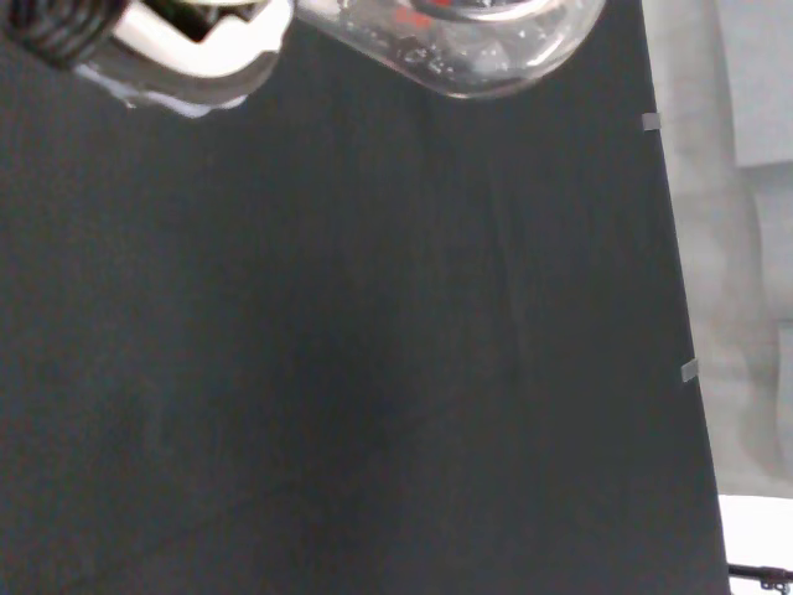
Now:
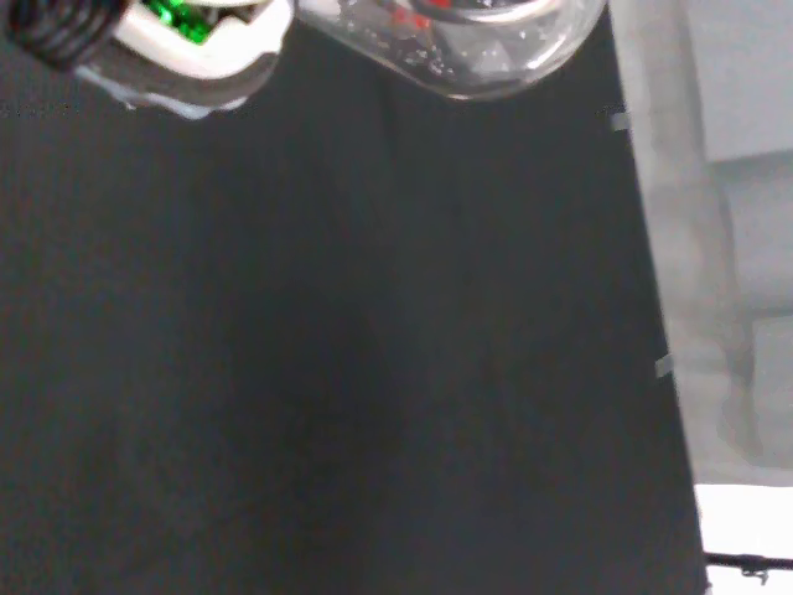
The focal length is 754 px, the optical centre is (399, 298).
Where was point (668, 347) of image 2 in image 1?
[694, 353]
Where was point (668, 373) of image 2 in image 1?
[693, 379]
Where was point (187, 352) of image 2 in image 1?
[214, 333]
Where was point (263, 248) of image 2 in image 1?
[292, 232]
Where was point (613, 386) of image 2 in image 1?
[638, 389]
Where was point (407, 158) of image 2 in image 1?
[436, 148]
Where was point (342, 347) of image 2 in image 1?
[368, 336]
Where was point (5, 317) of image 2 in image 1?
[35, 289]
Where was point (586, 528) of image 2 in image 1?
[608, 533]
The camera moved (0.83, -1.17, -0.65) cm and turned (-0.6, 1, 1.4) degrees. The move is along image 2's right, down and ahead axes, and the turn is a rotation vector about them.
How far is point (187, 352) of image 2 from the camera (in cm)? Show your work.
Same point in image 1: (214, 333)
Lens distortion: small
Corrected for the turn = (214, 333) rotated by (0.6, -1, -1.4) degrees = (201, 330)
Disparity in y = 330 - 352 = -22 px
Pixels from centre = 330 - 298 = 32 px
Depth = (focal length * move down - pixels from centre * move ahead) / disparity = (754 * (-1.17) - 32 * (-0.65)) / (-22) = (-882.18 - (-20.8)) / (-22) = -861.38 / (-22) = 39.2 cm
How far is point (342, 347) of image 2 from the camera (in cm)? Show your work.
Same point in image 1: (368, 336)
Lens distortion: small
Corrected for the turn = (368, 336) rotated by (0.6, -1, -1.4) degrees = (356, 329)
Disparity in y = 329 - 347 = -18 px
Pixels from centre = 329 - 298 = 31 px
Depth = (focal length * move down - pixels from centre * move ahead) / disparity = (754 * (-1.17) - 31 * (-0.65)) / (-18) = (-882.18 - (-20.15)) / (-18) = -862.03 / (-18) = 47.9 cm
